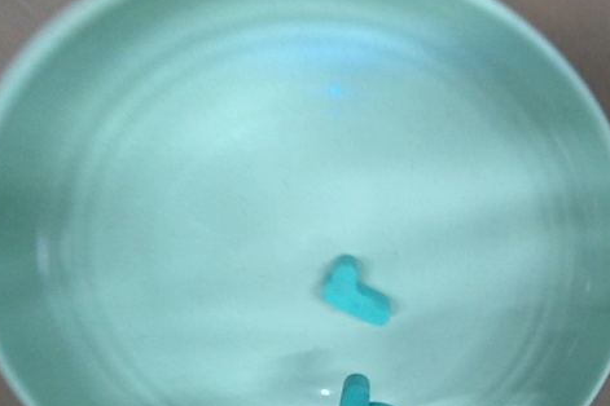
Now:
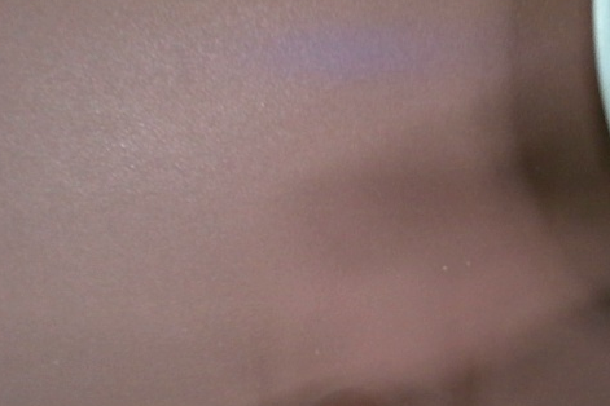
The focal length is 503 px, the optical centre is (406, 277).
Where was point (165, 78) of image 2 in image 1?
out of view
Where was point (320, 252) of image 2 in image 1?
out of view
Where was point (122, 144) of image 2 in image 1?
out of view
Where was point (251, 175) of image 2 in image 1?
out of view
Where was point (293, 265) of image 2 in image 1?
out of view
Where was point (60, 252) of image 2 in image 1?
out of view
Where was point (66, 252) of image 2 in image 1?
out of view
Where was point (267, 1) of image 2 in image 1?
out of view
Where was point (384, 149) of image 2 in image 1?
out of view
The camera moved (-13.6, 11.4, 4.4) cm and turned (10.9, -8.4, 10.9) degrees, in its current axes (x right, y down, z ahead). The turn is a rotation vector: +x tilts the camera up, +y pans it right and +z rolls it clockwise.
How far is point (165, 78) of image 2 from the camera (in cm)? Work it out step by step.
In image 1: out of view, so can't triangulate
Estimated depth ~ 13.7 cm
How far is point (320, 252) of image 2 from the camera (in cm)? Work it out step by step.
In image 1: out of view, so can't triangulate
Estimated depth ~ 15.0 cm
